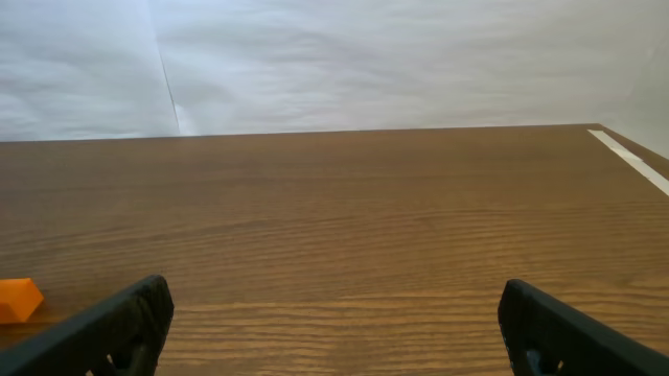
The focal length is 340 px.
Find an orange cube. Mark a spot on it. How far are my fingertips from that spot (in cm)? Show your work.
Where the fingertips would meet: at (336, 293), depth: about 9.8 cm
Orange cube: at (19, 298), depth: about 28.5 cm
Forward = object depth - fingertip depth = 28.5 - 9.8 = 18.7 cm
Right of the fingertips: about -26.6 cm
Down from the fingertips: about 6.1 cm
Straight-line distance = sqrt(forward^2 + right^2 + down^2) = sqrt(18.7^2 + (-26.6)^2 + 6.1^2) = 33.1 cm
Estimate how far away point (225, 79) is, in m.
0.566
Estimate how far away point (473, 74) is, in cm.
57.8
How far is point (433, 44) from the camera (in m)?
0.549
